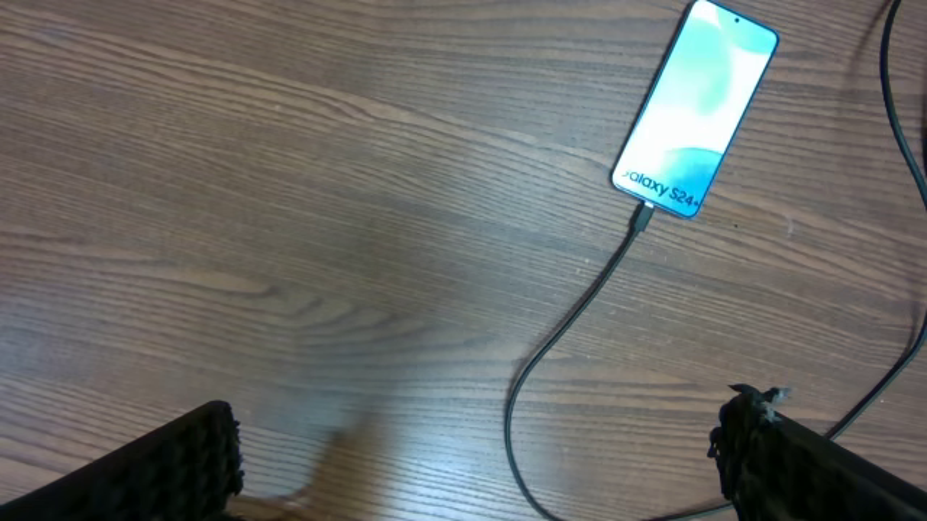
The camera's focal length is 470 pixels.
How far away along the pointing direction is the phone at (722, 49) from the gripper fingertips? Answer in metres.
0.324 metres.
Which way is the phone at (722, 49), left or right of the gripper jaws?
Easy: right.
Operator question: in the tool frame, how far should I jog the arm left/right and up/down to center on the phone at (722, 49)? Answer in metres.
You'd move 0.198 metres to the right and 0.061 metres up.
